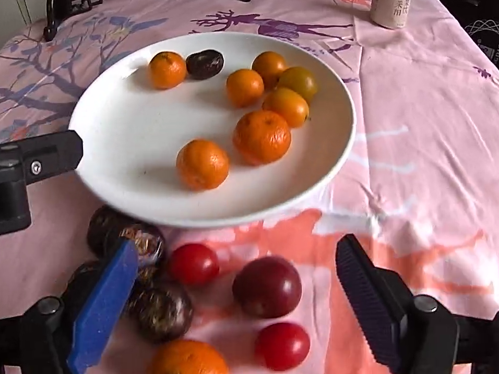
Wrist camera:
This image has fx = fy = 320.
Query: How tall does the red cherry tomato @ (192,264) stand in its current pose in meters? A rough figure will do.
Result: 0.02
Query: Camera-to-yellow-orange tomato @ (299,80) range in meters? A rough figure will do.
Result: 0.29
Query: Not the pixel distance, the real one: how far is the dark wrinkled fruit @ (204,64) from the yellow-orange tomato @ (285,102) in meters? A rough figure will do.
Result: 0.11
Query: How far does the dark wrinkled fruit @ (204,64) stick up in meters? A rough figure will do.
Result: 0.03
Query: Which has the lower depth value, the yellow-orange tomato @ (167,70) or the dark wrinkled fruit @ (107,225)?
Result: dark wrinkled fruit
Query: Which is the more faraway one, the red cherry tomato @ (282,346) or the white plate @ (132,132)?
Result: white plate
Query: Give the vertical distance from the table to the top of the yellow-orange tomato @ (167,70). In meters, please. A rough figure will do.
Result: 0.04
